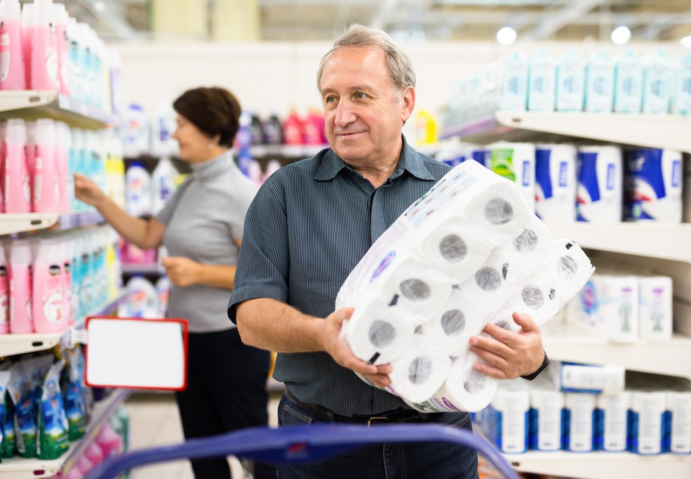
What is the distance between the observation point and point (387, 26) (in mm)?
11742

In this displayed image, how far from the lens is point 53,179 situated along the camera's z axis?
2.10 metres

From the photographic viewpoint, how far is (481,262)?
1115 mm

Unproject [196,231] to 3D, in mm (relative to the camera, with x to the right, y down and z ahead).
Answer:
(-610, -34, 2467)

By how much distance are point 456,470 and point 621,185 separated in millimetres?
1546

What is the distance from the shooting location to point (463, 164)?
4.12 feet

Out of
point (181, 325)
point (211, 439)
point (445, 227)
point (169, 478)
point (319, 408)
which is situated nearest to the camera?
point (211, 439)

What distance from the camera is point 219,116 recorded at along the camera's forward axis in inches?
101

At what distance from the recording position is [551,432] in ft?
8.16

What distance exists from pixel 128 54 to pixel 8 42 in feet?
13.1

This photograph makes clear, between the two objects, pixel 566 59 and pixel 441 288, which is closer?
pixel 441 288

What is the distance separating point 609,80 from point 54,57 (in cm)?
210

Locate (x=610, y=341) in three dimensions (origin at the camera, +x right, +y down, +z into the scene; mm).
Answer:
(1075, 416, 2441)

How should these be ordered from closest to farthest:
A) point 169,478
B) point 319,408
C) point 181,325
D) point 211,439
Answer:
point 211,439
point 319,408
point 181,325
point 169,478

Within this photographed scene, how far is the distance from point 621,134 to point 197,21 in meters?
7.13

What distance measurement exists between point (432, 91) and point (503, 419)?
13.8 feet

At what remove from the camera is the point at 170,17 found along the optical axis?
318 inches

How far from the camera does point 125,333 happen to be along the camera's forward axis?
218 centimetres

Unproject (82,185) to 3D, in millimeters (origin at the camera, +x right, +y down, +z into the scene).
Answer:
(-1043, -215, 2387)

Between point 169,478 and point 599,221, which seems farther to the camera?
point 169,478

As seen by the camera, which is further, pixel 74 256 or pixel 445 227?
pixel 74 256

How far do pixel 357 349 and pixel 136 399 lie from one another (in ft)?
14.7

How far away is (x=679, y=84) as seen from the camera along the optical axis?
242 cm
